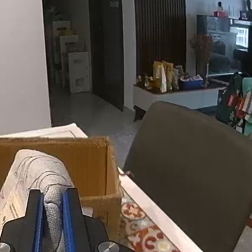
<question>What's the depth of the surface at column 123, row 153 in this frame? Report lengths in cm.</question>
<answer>222.7 cm</answer>
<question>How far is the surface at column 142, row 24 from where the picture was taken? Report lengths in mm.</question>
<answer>2579 mm</answer>
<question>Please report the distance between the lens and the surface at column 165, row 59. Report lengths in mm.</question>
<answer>2837 mm</answer>
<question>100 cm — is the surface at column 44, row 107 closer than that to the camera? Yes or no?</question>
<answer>no</answer>
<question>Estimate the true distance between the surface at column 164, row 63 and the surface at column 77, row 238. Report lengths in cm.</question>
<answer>255.4 cm</answer>
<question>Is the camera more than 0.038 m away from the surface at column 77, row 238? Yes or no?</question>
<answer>yes</answer>
